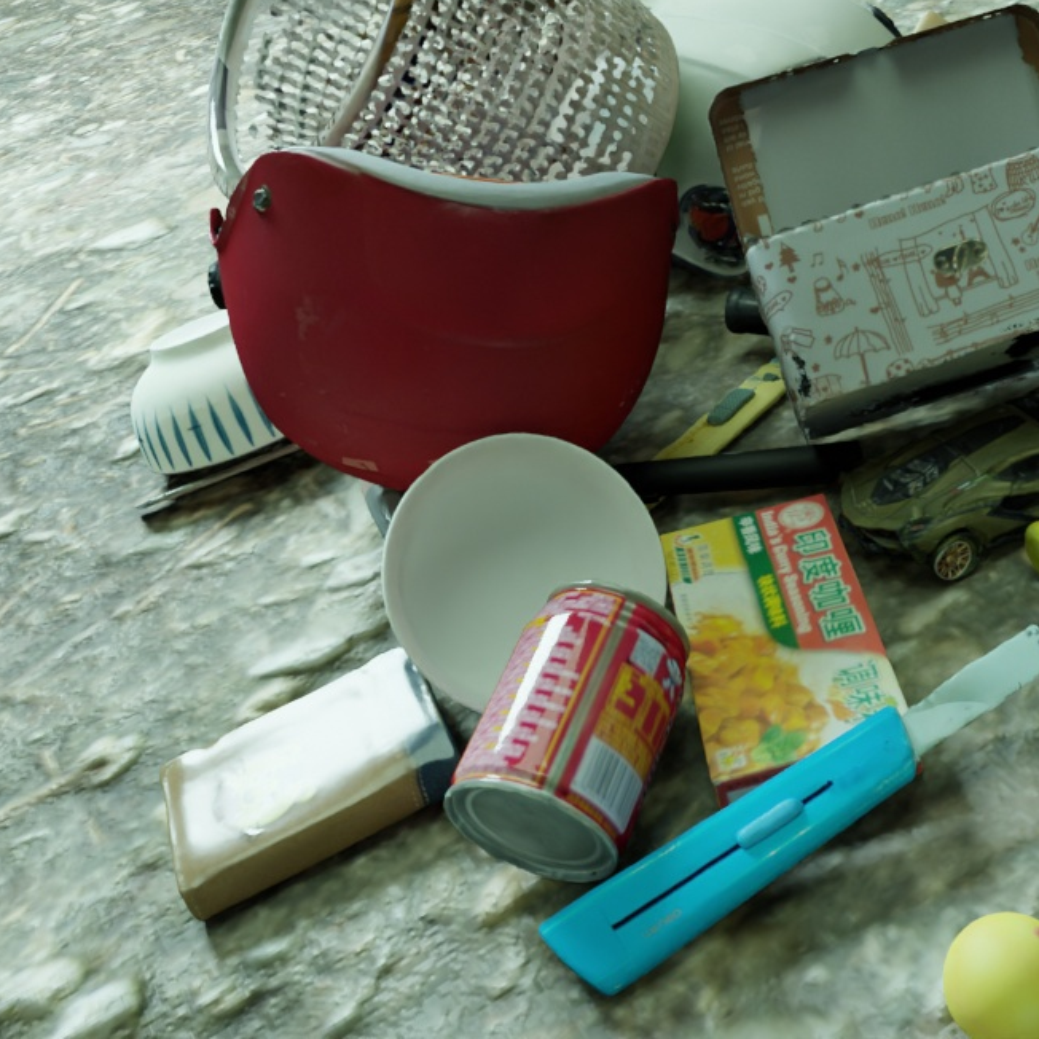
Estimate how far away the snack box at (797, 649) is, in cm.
59.3
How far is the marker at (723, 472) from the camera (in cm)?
69.7
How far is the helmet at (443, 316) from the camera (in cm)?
69.1
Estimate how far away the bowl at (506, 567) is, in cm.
61.9
